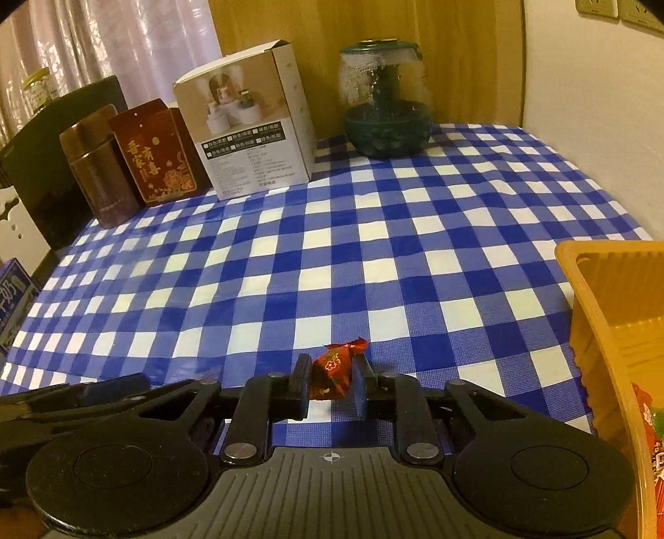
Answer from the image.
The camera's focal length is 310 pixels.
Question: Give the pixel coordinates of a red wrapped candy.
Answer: (332, 369)

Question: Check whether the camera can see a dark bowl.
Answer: no

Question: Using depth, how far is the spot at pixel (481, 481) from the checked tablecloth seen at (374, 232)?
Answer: 25.7 cm

